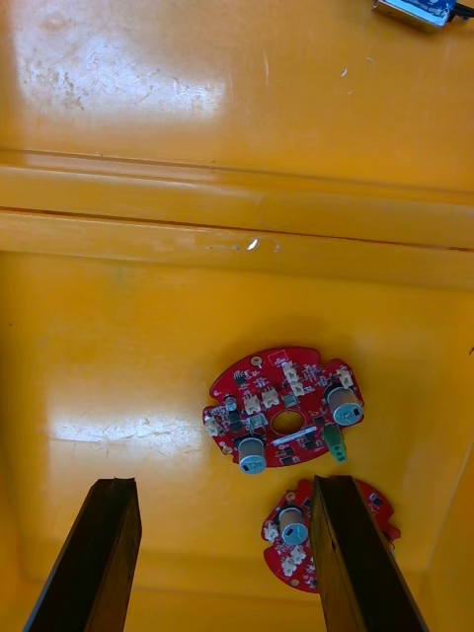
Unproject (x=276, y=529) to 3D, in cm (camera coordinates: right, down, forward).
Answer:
(3.2, 14.4, 24.8)

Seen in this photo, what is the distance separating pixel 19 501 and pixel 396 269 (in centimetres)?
28.7

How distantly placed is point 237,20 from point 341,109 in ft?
0.203

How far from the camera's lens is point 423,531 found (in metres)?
0.268

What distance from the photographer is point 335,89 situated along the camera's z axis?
0.594 ft

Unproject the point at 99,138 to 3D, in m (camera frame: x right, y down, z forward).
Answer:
(-0.064, -0.083, 0.192)

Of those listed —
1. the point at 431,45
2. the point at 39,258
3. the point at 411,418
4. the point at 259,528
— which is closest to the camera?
the point at 431,45

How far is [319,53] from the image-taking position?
17.7 cm

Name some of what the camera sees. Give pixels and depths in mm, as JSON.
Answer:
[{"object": "yellow bin", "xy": [118, 326], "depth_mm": 223}]

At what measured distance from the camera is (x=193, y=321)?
0.723ft

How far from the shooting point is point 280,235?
0.141m

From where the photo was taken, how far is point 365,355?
224mm

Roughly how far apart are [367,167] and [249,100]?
6.7 cm

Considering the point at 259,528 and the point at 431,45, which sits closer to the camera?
the point at 431,45

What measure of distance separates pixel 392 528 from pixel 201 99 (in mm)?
292

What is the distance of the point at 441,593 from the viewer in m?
0.264

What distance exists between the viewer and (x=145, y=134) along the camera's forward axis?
19.1cm

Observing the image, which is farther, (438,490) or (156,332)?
(438,490)
